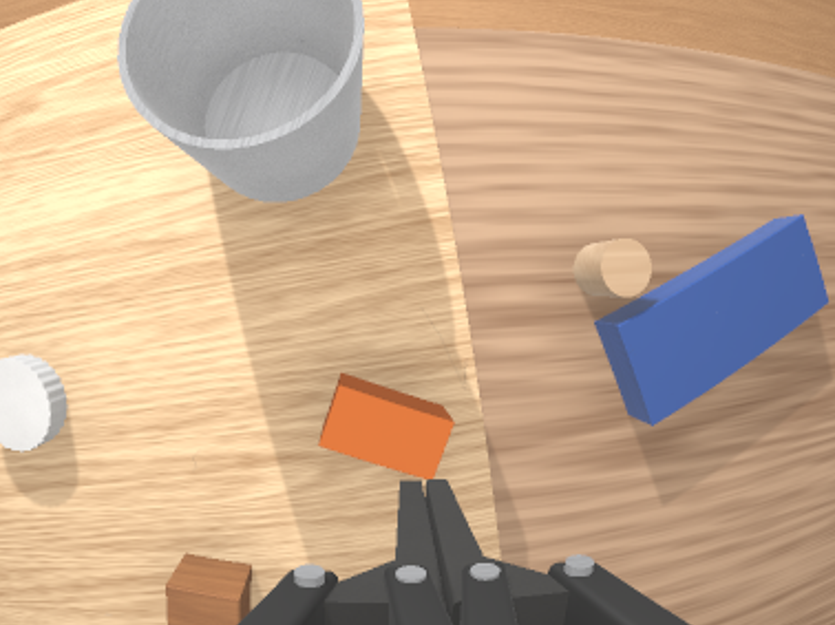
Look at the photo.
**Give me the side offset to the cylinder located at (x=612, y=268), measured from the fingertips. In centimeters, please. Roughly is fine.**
right 10 cm

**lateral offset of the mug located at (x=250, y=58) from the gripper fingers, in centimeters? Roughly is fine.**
left 8 cm

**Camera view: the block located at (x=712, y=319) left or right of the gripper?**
right

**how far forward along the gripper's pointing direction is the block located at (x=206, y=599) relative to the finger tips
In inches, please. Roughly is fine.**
4 in

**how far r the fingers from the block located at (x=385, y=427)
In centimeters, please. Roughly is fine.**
12 cm

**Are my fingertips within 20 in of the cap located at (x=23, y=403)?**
yes

